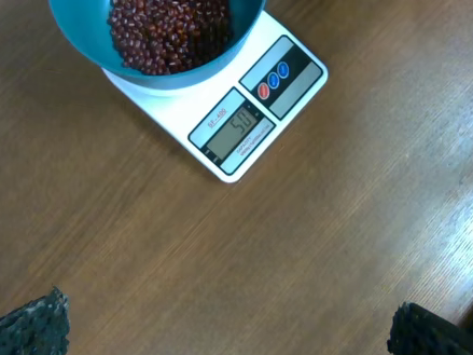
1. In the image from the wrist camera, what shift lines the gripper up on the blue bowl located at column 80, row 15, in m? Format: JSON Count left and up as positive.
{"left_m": 0.128, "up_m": 0.079}
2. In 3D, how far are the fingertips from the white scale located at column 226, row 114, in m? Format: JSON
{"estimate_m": 0.262}
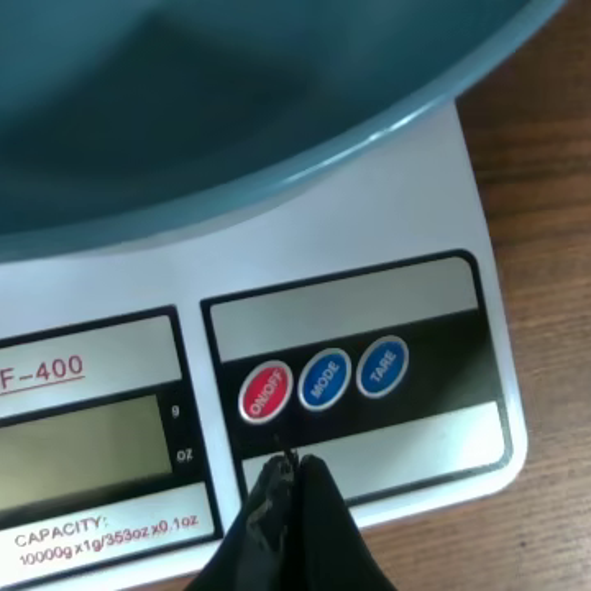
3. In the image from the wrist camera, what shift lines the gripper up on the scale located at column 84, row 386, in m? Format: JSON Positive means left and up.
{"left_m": 0.050, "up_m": 0.000}
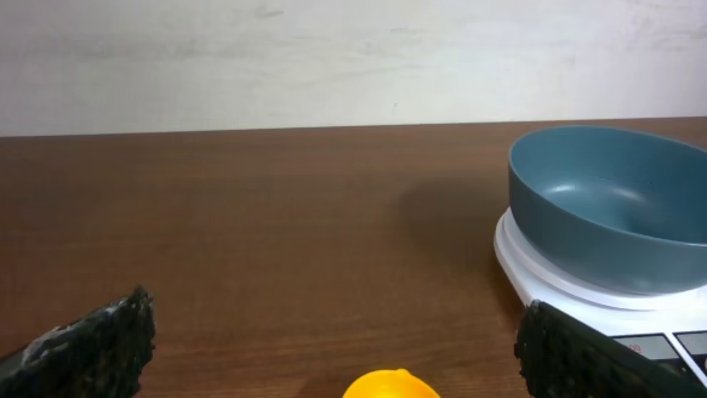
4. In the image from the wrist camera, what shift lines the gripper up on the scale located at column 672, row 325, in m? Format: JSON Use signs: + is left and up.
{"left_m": -0.227, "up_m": -0.135}
